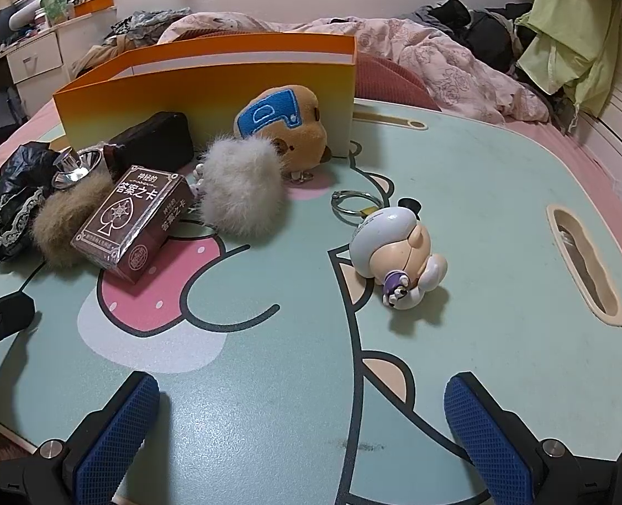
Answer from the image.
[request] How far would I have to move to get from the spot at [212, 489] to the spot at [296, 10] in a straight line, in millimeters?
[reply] 1413 mm
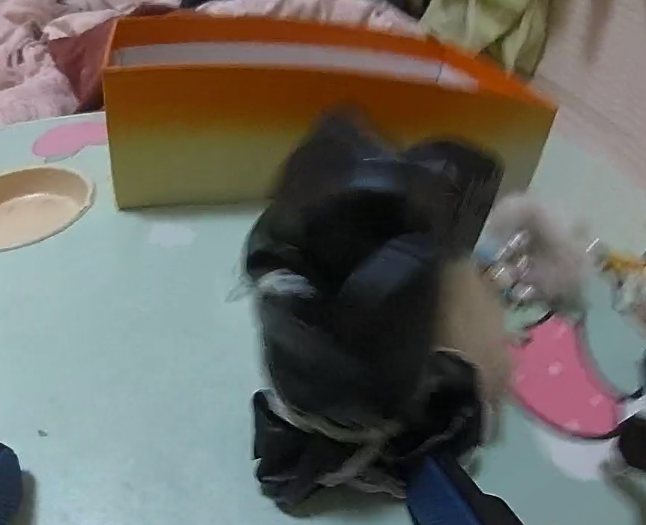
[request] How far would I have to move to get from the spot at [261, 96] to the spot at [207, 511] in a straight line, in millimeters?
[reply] 148 mm
